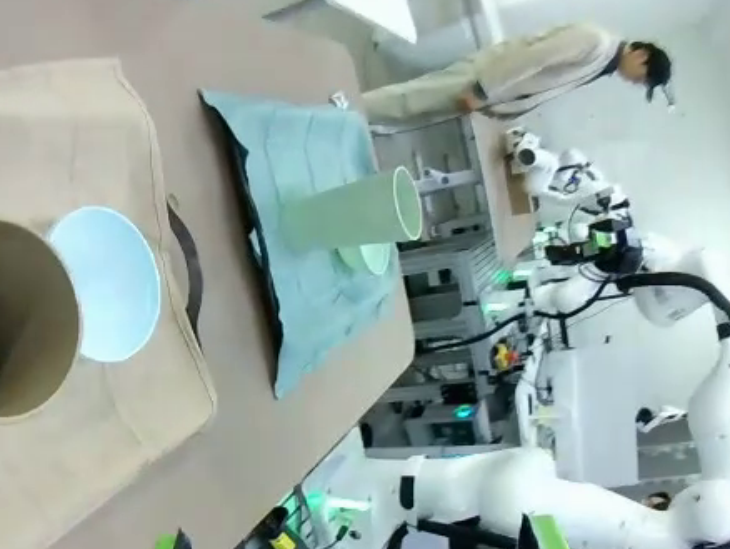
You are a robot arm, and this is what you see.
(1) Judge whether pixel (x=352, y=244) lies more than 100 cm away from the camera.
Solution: no
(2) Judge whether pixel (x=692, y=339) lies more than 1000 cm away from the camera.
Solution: no
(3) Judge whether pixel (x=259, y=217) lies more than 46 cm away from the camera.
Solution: yes
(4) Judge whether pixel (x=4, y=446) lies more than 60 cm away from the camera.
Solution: no
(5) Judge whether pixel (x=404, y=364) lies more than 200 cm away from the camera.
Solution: no
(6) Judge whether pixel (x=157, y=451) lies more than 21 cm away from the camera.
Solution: yes
